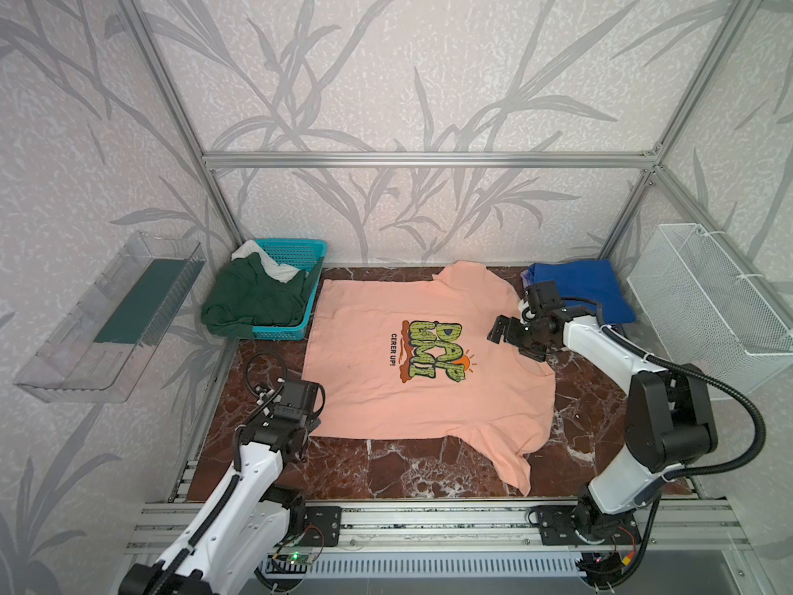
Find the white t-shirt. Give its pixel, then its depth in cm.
(283, 272), 121.0 cm
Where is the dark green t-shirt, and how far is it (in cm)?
(240, 297), 105.8 cm
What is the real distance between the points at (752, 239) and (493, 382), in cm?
62.3
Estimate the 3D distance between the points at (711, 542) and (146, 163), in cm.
142.3
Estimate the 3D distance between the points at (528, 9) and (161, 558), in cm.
108.0
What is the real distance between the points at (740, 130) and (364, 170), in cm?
85.7
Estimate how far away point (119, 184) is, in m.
0.72
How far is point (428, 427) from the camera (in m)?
0.89
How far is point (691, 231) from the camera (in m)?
0.83
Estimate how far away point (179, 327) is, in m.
0.92
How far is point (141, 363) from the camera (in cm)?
62.6
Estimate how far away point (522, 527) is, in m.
0.76
